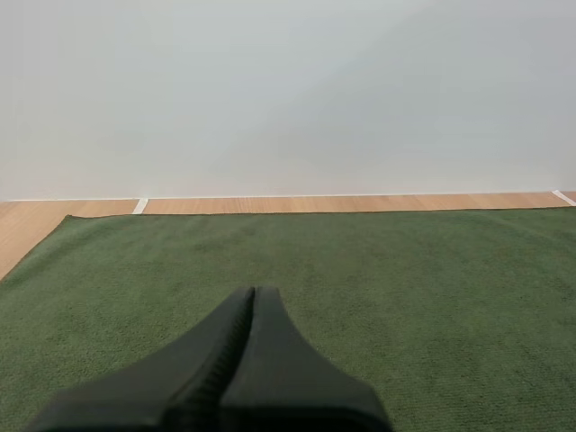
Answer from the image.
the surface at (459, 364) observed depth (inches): 10.2
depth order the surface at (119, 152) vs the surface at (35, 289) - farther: surface at (119, 152)
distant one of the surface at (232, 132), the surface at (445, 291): surface at (232, 132)
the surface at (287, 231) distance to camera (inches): 16.2
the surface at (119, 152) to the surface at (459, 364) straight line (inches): 17.3
